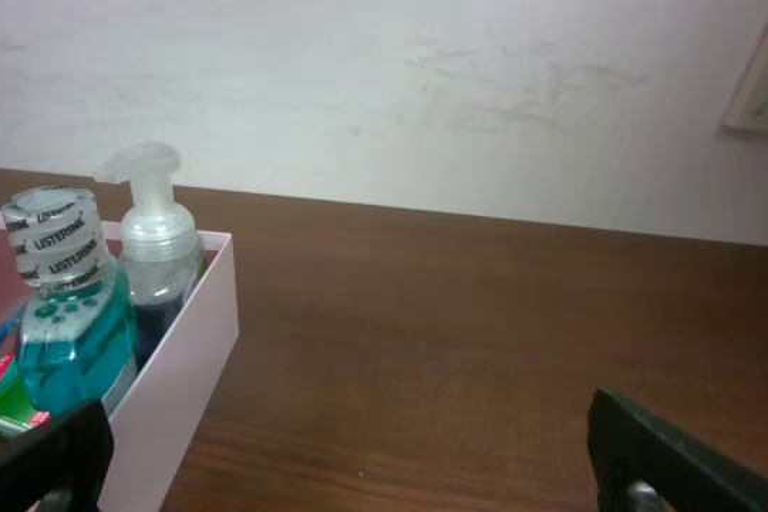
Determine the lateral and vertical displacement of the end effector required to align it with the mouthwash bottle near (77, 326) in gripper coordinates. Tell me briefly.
Move 96 mm to the left and 25 mm down.

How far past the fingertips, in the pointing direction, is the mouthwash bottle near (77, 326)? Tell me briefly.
The mouthwash bottle near (77, 326): 73 mm.

